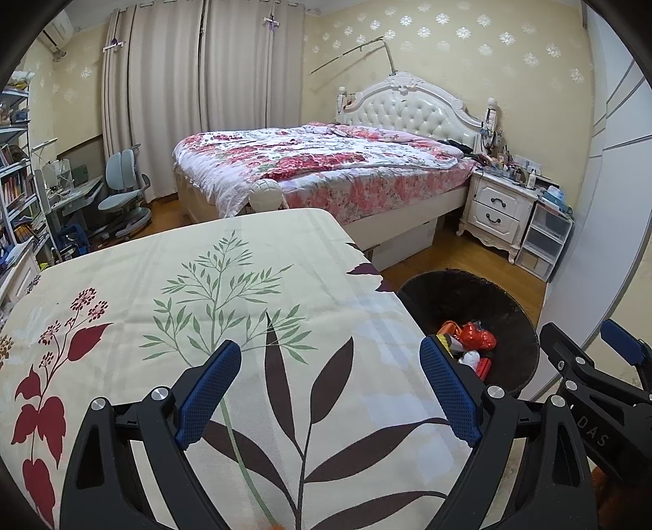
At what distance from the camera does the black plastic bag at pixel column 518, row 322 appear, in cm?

36.2 cm

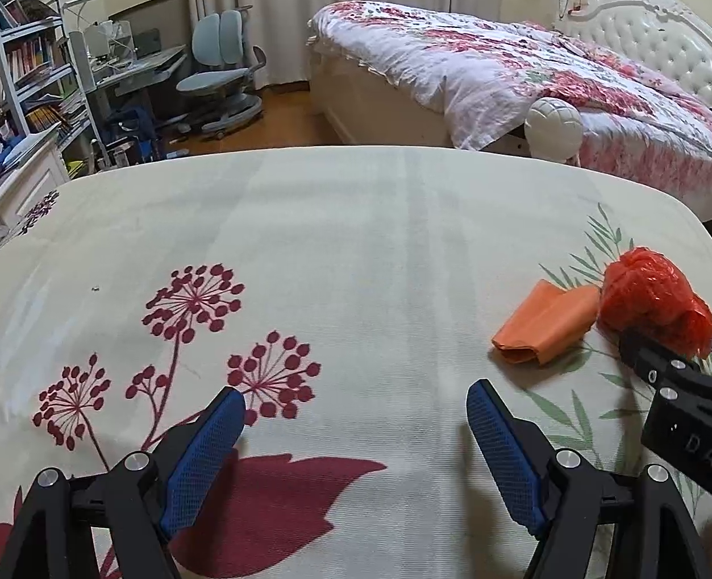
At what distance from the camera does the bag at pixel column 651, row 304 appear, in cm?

12.0 cm

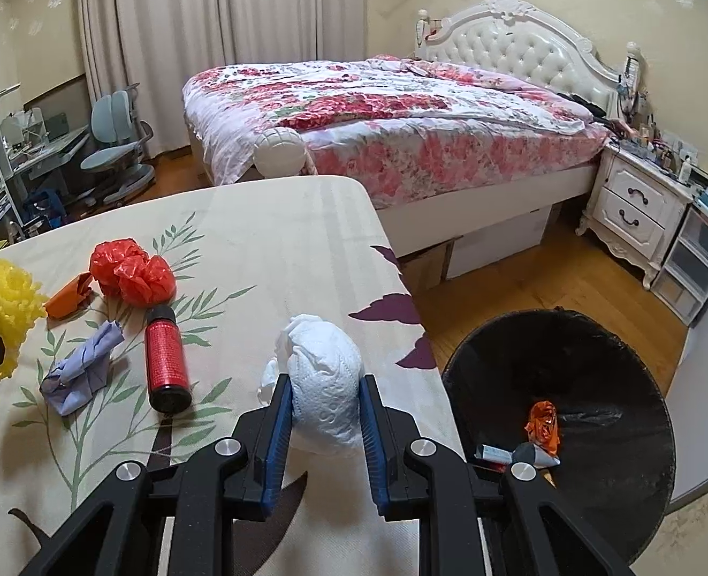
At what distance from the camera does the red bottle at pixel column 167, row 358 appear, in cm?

15.7 cm

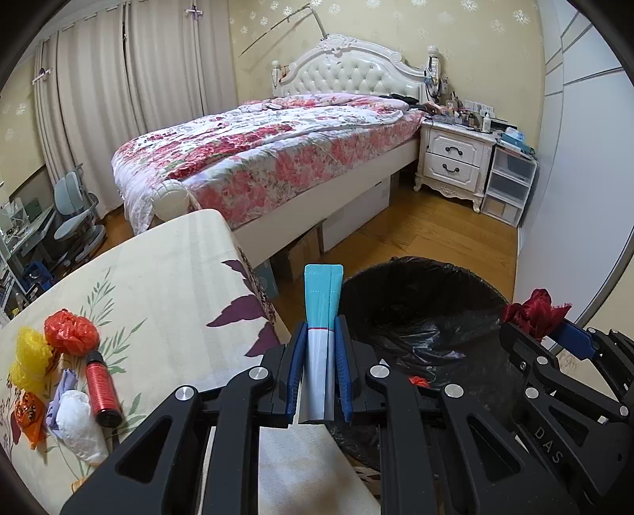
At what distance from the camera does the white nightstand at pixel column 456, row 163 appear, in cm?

139.0 cm

